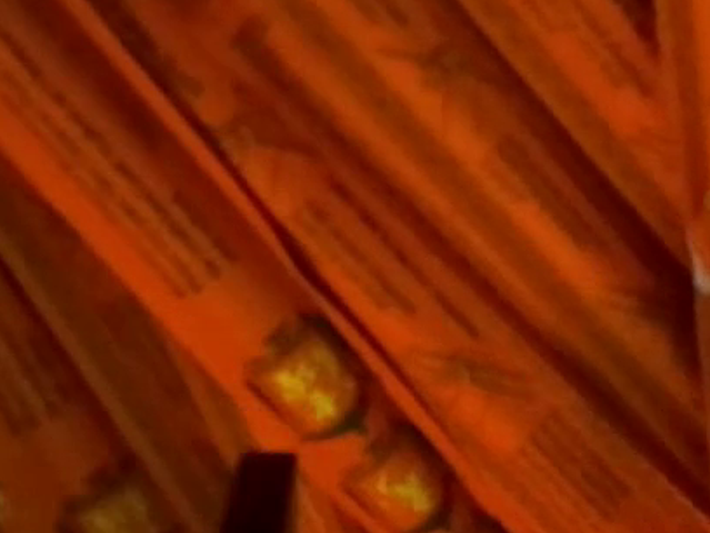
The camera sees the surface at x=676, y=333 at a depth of 21.2 cm.
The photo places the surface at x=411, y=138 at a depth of 20.0 cm.
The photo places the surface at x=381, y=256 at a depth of 20.6 cm.
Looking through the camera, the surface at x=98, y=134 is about 18.7 cm away.
